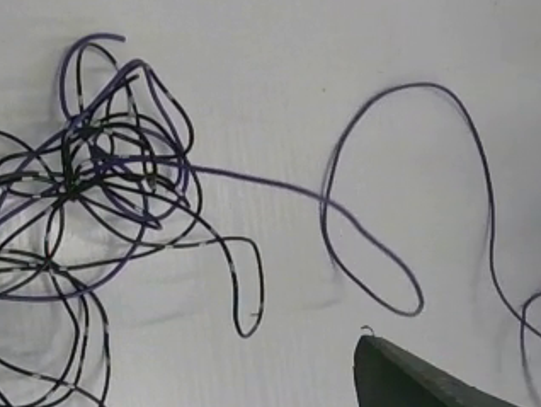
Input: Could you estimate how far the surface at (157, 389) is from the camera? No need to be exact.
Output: 26 centimeters
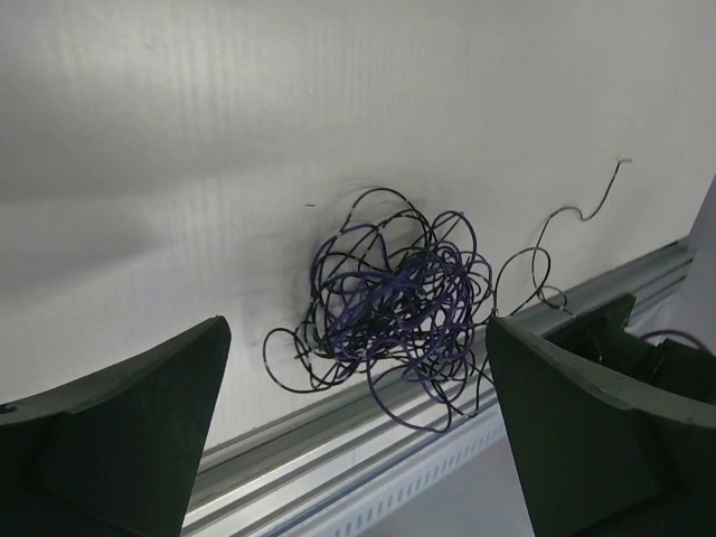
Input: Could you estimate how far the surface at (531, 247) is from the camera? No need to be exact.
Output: 35 centimeters
